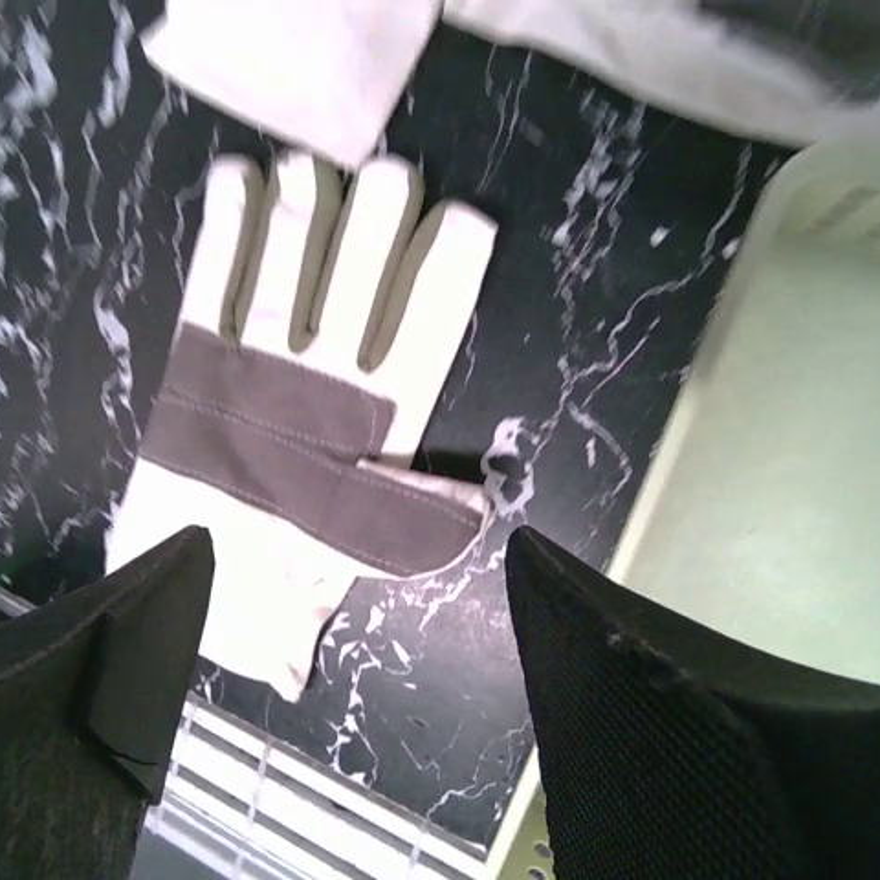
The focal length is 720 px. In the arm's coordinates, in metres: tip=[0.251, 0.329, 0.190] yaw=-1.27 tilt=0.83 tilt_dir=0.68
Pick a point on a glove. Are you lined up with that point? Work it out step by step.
Glove: pixel (327, 310)
Going straight down, the gripper lands at: (518, 451)
Gap right in the image: about -0.085 m
Gap up in the image: about 0.061 m
Image right, in the arm's axes = (cos(yaw), sin(yaw)) = (cos(-1.27), sin(-1.27)) = (0.296, -0.955)
Image up, in the arm's axes = (-sin(yaw), cos(yaw)) = (0.955, 0.296)
Move = gap right * image right + gap up * image up = -0.085 * (0.296, -0.955) + 0.061 * (0.955, 0.296) = (0.033, 0.099) m
Goal = tip + move = (0.251, 0.329) + (0.033, 0.099) = (0.284, 0.428) m
Distance to move = sqrt(0.033^2 + 0.099^2) = 0.104 m
Lined up (within 0.02 m)? 0.104 >= 0.02, so no
